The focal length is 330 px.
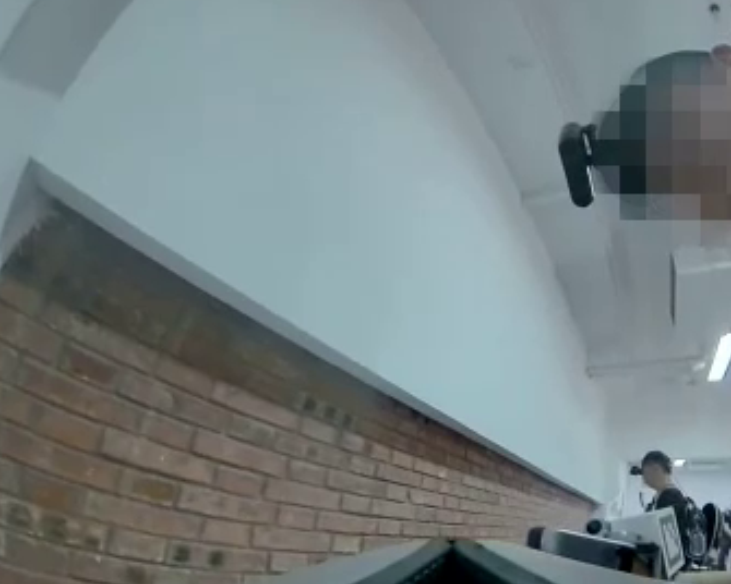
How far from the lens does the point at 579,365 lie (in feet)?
9.43

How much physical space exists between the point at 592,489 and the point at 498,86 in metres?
3.78

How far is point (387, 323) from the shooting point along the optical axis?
0.92 metres

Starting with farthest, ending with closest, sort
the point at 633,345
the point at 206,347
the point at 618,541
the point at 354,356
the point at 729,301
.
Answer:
the point at 633,345, the point at 729,301, the point at 354,356, the point at 206,347, the point at 618,541

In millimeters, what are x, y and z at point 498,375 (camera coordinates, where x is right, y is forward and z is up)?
(596, 1375, -367)

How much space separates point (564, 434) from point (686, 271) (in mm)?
1602

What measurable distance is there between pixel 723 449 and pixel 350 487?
5446 millimetres

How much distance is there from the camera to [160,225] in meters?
0.57

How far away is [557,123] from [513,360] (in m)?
1.47

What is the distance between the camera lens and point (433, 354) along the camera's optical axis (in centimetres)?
104.5

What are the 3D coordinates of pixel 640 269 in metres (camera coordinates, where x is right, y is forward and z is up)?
(2.235, 2.215, 0.323)

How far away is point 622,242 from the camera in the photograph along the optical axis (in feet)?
7.01

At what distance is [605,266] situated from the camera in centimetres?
236.2

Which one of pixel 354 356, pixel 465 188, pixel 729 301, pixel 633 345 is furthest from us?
pixel 633 345

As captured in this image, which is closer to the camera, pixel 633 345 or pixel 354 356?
pixel 354 356

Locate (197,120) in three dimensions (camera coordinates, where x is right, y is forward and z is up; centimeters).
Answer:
(-34.1, 65.5, 35.1)

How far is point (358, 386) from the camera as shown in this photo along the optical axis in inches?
38.46

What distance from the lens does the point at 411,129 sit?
4.137ft

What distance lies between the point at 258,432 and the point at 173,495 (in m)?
0.23

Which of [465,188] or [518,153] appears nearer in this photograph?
[465,188]

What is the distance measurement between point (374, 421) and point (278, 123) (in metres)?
0.86

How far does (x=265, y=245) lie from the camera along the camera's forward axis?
715 mm
